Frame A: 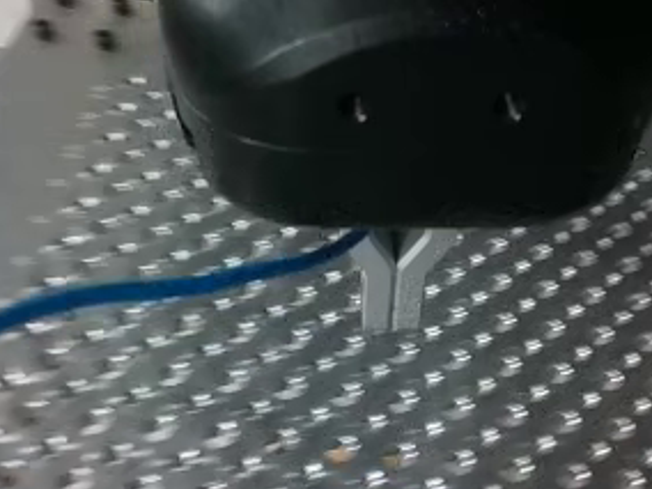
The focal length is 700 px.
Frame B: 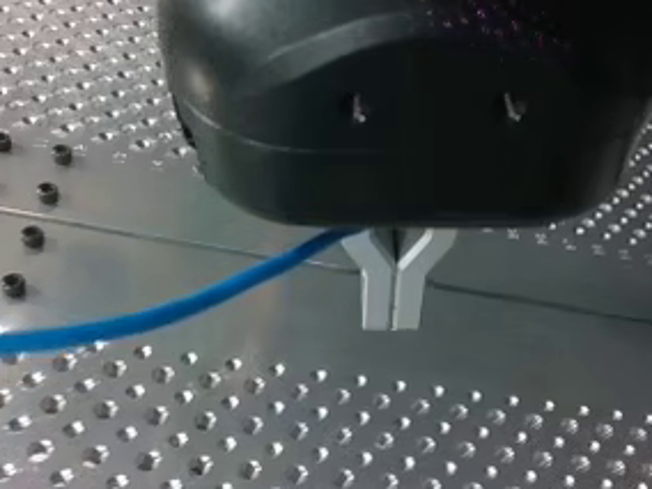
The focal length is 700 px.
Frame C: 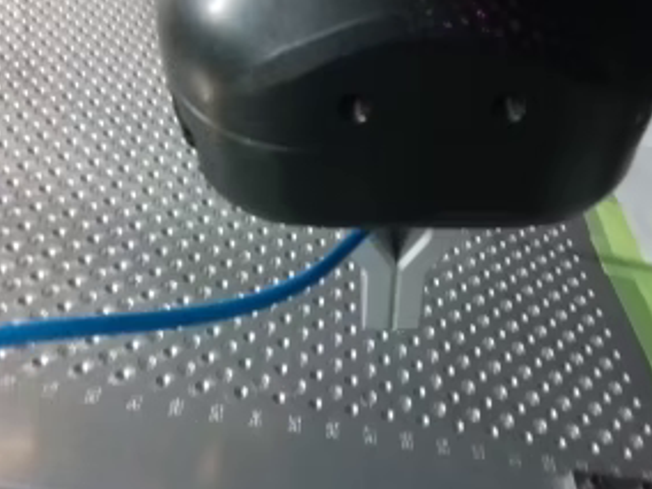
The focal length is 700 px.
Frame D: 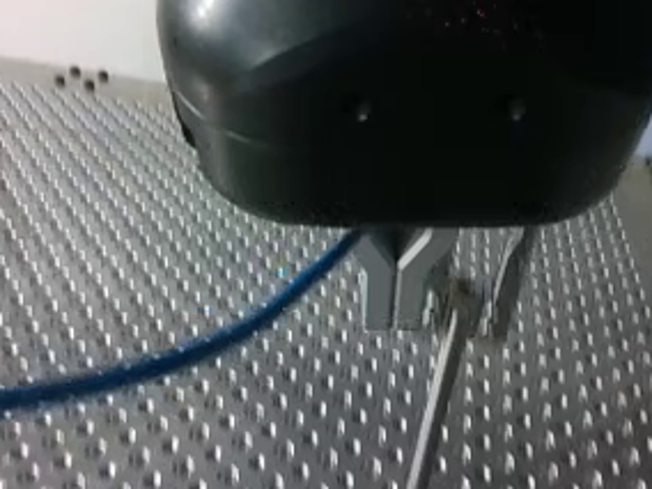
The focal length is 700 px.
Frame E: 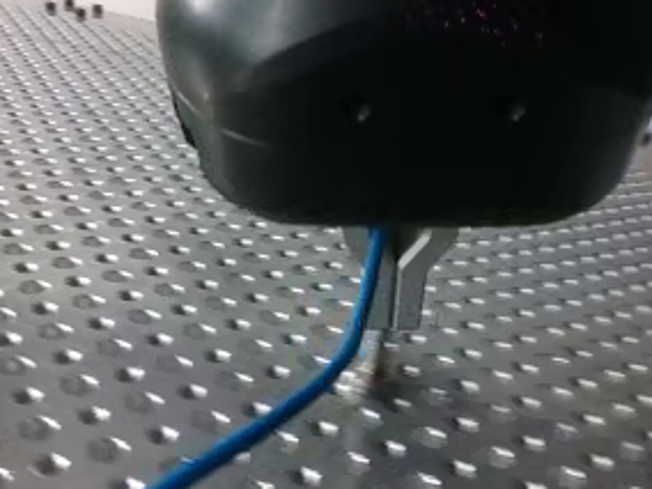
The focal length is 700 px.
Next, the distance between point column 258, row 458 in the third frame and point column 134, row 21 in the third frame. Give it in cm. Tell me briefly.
Best guess: 49.4 centimetres.

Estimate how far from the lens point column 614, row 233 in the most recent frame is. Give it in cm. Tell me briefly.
About 37.5 centimetres from the camera.

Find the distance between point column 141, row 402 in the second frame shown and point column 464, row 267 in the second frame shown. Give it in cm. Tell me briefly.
Roughly 20.1 centimetres.

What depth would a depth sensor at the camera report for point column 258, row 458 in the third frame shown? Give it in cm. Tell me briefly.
Maybe 33.2 centimetres.

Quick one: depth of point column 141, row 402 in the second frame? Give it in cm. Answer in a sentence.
It's about 28.9 centimetres away.

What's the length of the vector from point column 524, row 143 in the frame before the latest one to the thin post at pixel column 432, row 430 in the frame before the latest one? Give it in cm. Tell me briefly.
Around 19.1 centimetres.

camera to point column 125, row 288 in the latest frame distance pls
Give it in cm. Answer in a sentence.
Its depth is about 25.3 centimetres.

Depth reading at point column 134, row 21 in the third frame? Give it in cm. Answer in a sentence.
Point column 134, row 21 in the third frame sits about 68.3 centimetres away.

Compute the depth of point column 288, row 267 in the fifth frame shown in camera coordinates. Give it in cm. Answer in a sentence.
It's 28.6 centimetres away.

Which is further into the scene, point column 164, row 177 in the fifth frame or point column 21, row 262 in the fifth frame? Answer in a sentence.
The farther one is point column 164, row 177 in the fifth frame.

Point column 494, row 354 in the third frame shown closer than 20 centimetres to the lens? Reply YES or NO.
NO

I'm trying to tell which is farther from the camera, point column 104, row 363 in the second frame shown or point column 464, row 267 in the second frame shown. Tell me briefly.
point column 464, row 267 in the second frame shown

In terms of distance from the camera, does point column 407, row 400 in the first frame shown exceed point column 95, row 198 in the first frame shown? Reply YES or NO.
NO

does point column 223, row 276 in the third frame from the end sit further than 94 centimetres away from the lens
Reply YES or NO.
NO

